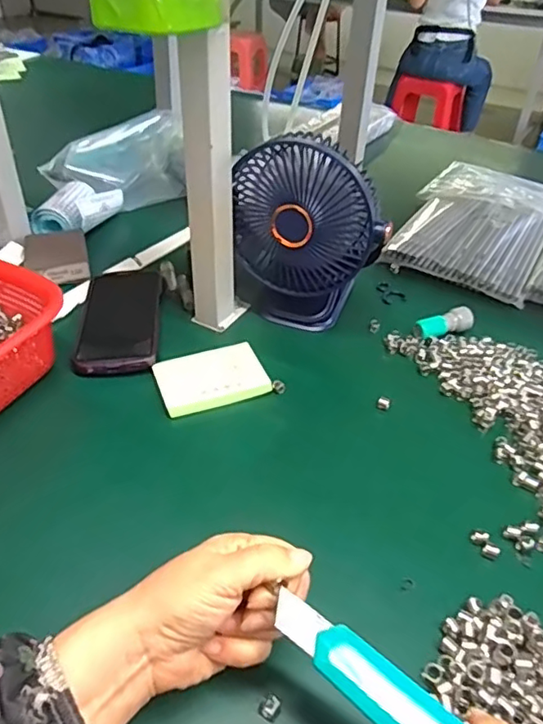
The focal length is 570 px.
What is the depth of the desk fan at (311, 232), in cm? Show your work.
Opposite edges: (311, 133), (311, 331)
Actual span parallel to the image plane ≈ 19.4 cm
Span in the image = 331 − 133 = 198 px
Distance = focal length × actual span / span in the image = 570 × 19.4 / 198 = 55.8 cm
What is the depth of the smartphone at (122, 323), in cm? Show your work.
Opposite edges: (117, 272), (117, 375)
Actual span parallel to the image plane ≈ 10.6 cm
Span in the image = 375 − 272 = 103 px
Distance = focal length × actual span / span in the image = 570 × 10.6 / 103 = 58.7 cm
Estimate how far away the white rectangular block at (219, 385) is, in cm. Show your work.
Opposite edges: (159, 392), (262, 366)
Actual span parallel to the image plane ≈ 9.6 cm
Span in the image = √((262 − 159)² + (392 − 366)²) = 106 px
Distance = focal length × actual span / span in the image = 570 × 9.6 / 106 = 51.6 cm
